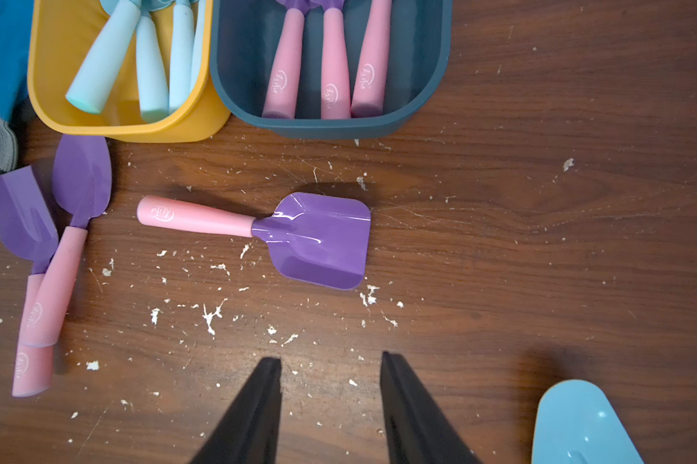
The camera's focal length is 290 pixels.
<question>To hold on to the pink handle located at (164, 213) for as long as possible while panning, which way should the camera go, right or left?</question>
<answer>Left</answer>
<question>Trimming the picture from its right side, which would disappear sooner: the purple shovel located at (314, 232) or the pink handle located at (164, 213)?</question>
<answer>The purple shovel</answer>
